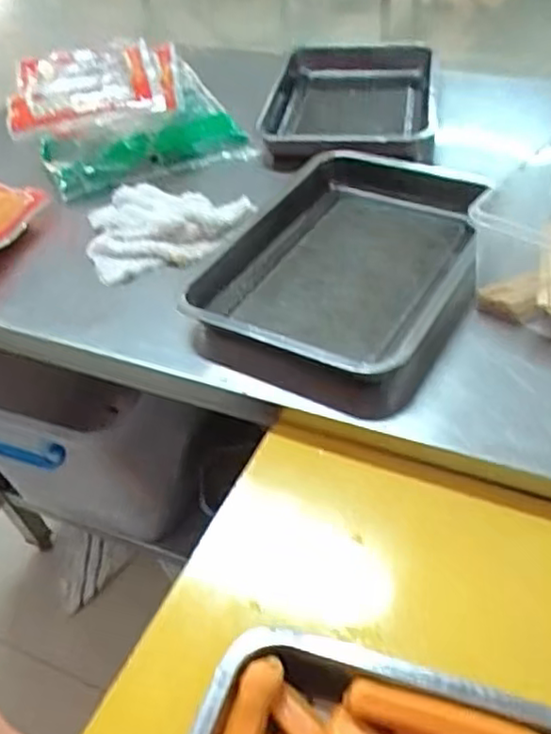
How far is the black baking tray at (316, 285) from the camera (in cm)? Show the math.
Edge pixels: (208, 265), (442, 356)
Actual size ≈ 28.6 cm
Size in pixels = √((442 - 208)² + (356 - 265)²) = 251 px
Focal length ≈ 660 px
Distance = focal length × actual size / size in pixels = 660 × 28.6 / 251 = 75.2 cm
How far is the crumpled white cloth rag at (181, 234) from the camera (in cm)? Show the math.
Edge pixels: (85, 251), (254, 204)
Actual size ≈ 22.4 cm
Size in pixels = √((254 - 85)² + (251 - 204)²) = 175 px
Distance = focal length × actual size / size in pixels = 660 × 22.4 / 175 = 84.5 cm
